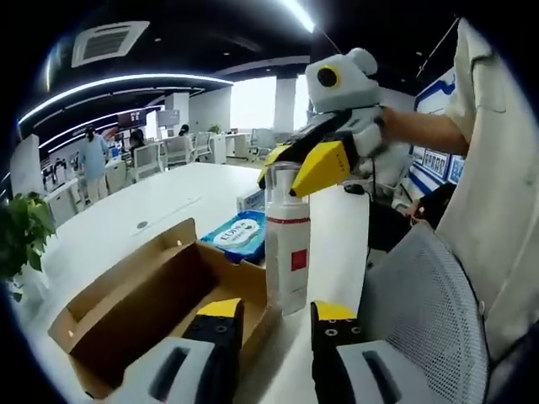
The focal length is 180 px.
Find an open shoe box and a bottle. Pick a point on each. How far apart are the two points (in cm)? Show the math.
Open shoe box: pixel (143, 311), depth ≈ 16.5 cm
Bottle: pixel (287, 244), depth ≈ 11.9 cm
Gap in the image plane ≈ 21.9 cm
Depth gap = 16.5 - 11.9 = 4.6 cm
Distance = √(gap in the image plane² + depth gap²) = √(21.9² + 4.6²) = 22.4 cm
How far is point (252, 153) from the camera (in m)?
4.278
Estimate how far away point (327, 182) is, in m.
0.115
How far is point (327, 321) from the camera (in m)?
0.080
